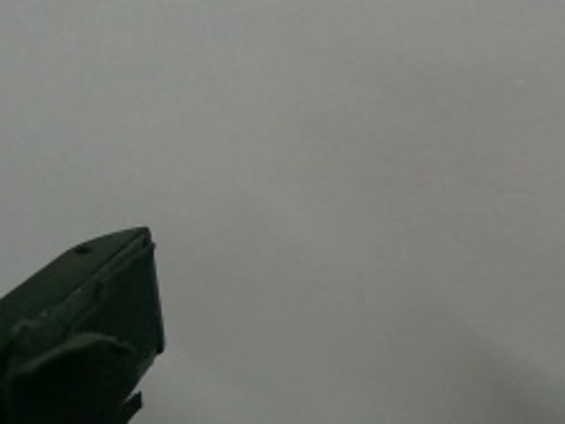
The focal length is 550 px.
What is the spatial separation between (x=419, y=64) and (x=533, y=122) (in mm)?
43

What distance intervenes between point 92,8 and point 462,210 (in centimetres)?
16.1

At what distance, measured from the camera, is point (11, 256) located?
0.179 m

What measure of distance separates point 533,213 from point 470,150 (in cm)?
2.8

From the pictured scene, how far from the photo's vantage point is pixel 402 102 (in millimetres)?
175

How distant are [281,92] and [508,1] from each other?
8.7 cm

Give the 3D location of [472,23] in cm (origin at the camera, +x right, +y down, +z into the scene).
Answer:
(6.6, -6.6, 18.4)

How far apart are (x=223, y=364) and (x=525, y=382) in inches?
3.11

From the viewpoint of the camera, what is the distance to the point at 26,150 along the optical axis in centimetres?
19.7

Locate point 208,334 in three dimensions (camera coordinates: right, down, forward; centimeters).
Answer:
(-1.9, 3.3, 15.5)

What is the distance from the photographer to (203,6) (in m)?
0.213

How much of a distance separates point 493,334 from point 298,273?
5.6cm

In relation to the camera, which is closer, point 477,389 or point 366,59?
point 477,389

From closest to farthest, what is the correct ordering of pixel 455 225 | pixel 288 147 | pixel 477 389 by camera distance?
pixel 477 389 < pixel 455 225 < pixel 288 147

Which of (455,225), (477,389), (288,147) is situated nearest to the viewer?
(477,389)

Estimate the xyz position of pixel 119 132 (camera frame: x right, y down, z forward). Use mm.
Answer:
(-52, -26, 193)

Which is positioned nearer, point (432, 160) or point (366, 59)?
point (432, 160)

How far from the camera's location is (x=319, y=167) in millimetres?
171

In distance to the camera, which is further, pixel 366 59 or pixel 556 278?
pixel 366 59

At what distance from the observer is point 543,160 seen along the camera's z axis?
15.5 cm

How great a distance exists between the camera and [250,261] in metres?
0.162

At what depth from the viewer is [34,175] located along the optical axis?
7.55 inches

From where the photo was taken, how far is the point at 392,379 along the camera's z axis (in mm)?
138
